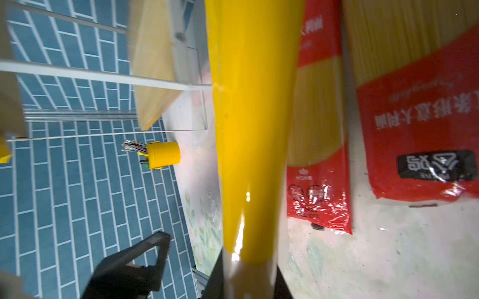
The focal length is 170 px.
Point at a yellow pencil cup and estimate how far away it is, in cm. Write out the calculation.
Position in the image: (163, 152)
Edges: (162, 142), (165, 165)
Size in the image = √((165 − 162)² + (165 − 142)²) = 23 px
Physical size ≈ 8.7 cm
Depth = focal length × physical size ÷ size in the image = 170 × 8.7 ÷ 23 = 64.3 cm
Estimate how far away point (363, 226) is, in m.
0.191
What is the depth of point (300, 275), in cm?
27.2
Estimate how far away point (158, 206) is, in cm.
76.1
